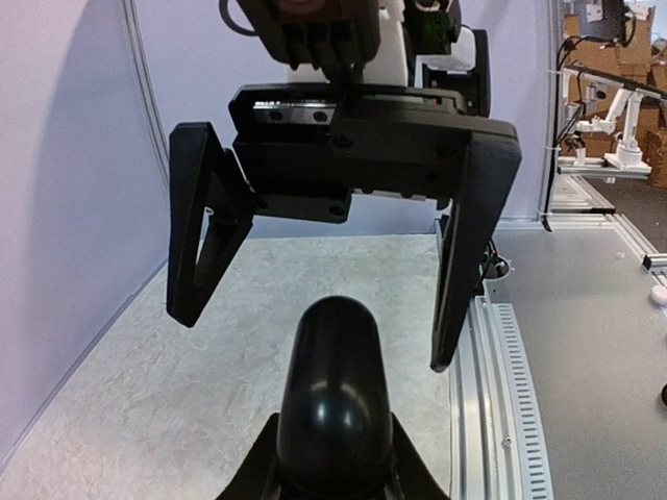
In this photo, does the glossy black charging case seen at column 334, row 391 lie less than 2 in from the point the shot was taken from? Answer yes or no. no
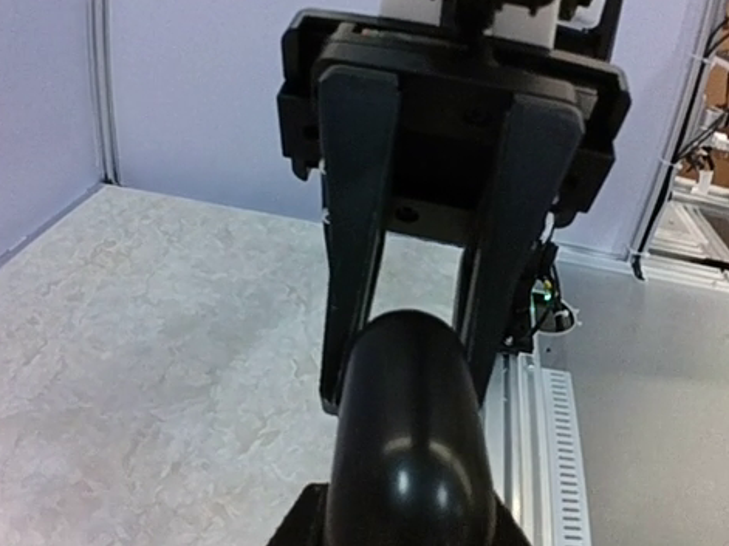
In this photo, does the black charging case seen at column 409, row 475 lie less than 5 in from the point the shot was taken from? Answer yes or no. yes
